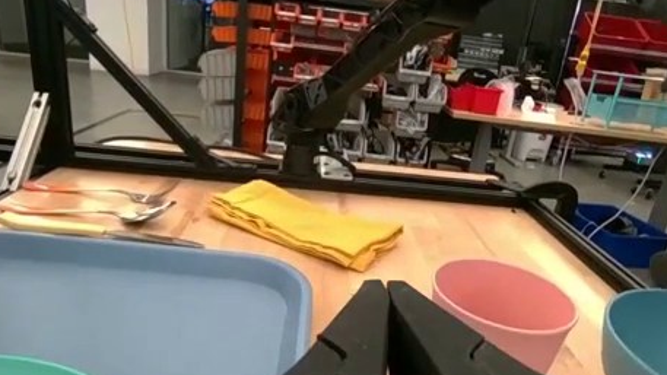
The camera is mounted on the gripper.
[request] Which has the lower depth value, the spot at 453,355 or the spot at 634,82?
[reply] spot at 453,355
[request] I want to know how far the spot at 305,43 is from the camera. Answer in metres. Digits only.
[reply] 2.51
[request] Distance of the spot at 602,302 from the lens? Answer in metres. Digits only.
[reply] 0.49
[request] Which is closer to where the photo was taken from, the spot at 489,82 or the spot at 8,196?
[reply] spot at 8,196
